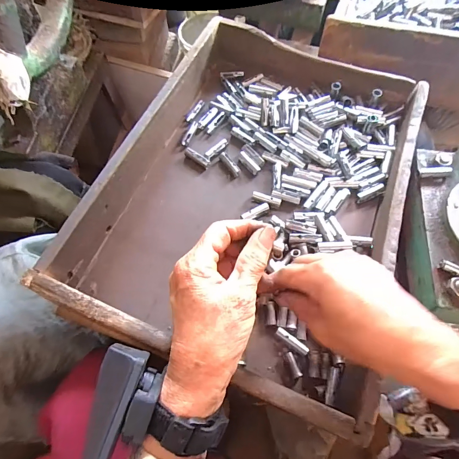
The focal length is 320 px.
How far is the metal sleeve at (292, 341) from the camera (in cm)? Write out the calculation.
Edges: (275, 330), (307, 354)
True span ≈ 4.1 cm
Span in the image = √((307 - 275)² + (354 - 330)²) = 40 px
Distance from the camera = focal length × true span / span in the image = 320 × 4.1 / 40 = 32.8 cm
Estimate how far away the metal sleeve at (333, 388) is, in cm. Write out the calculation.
Edges: (336, 367), (327, 405)
True span ≈ 3.8 cm
Span in the image = √((336 - 327)² + (405 - 367)²) = 39 px
Distance from the camera = focal length × true span / span in the image = 320 × 3.8 / 39 = 31.2 cm
